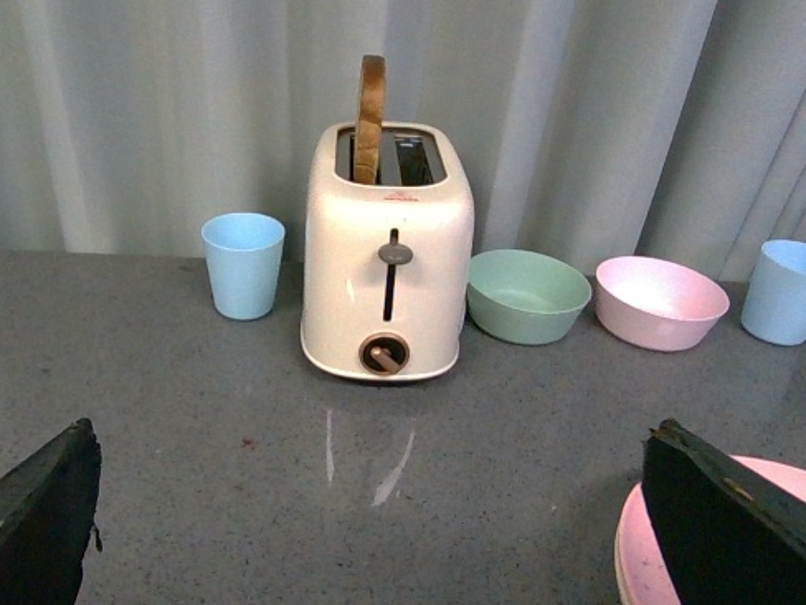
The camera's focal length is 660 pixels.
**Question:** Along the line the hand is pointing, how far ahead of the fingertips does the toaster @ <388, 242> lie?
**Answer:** 360 mm or so.

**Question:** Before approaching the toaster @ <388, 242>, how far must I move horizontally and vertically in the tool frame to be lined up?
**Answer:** Shift 49 mm right and 130 mm down.

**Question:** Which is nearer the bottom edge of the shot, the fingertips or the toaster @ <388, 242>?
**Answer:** The fingertips are nearer the bottom of the shot than the toaster @ <388, 242>.

